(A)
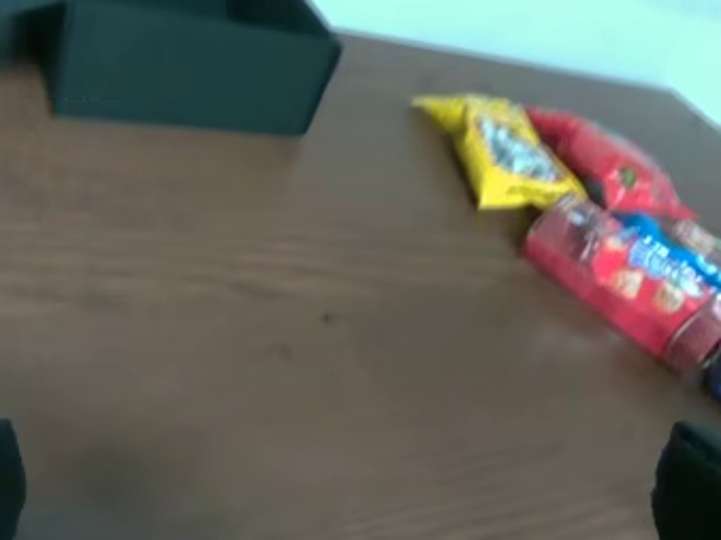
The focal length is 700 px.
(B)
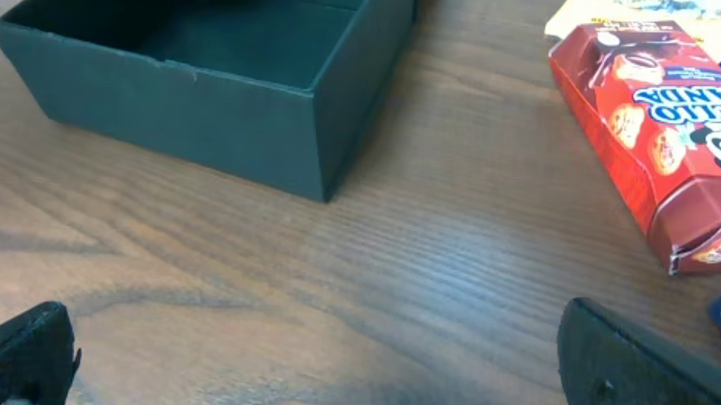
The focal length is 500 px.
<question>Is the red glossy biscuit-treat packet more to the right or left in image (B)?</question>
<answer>right</answer>
